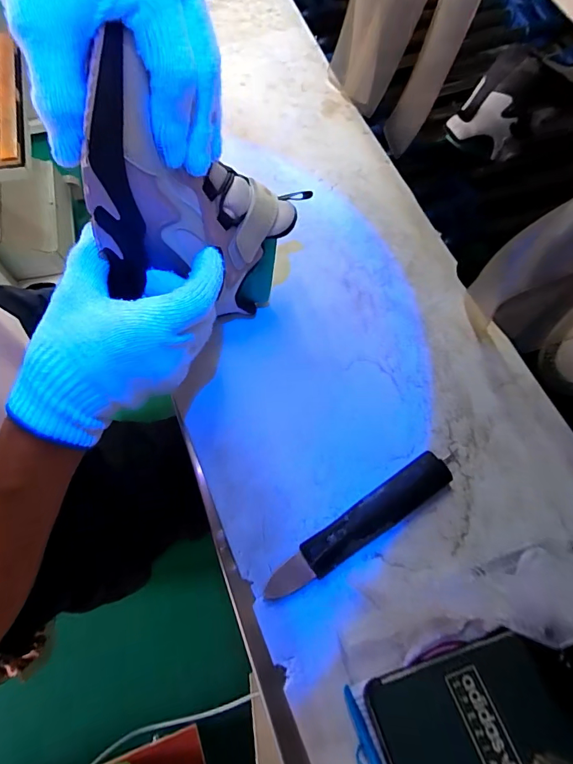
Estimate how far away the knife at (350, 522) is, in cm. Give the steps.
Edge pixels: (264, 597), (445, 462)
Physical span across the line of sight ≈ 17.3 cm
Span in the image = √((445 − 264)² + (597 − 462)²) = 226 px
Focal length ≈ 430 px
Depth = focal length × physical span ÷ span in the image = 430 × 17.3 ÷ 226 = 32.9 cm
